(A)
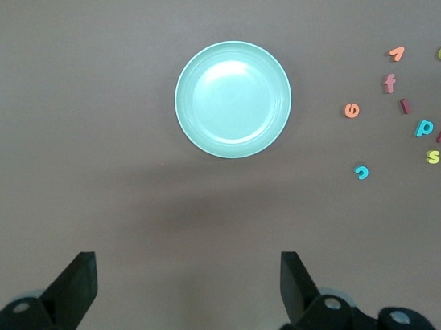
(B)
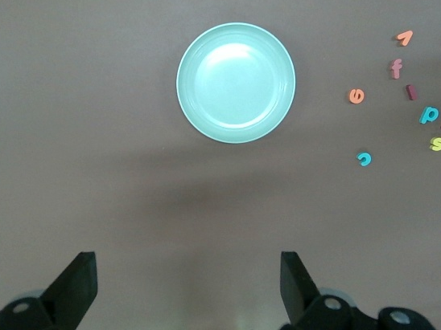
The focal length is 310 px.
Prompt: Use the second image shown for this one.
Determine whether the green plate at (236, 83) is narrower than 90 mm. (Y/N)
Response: N.

